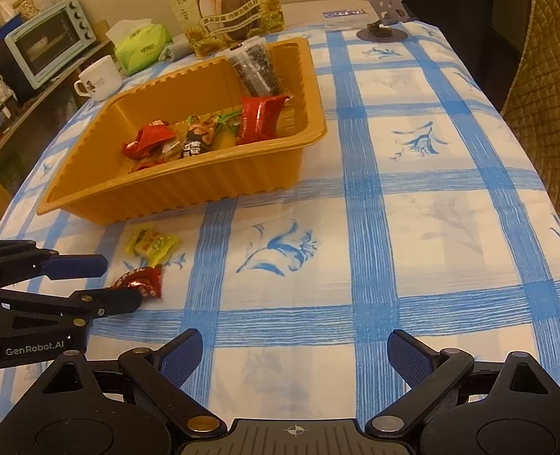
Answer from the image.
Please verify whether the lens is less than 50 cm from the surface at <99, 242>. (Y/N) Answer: Y
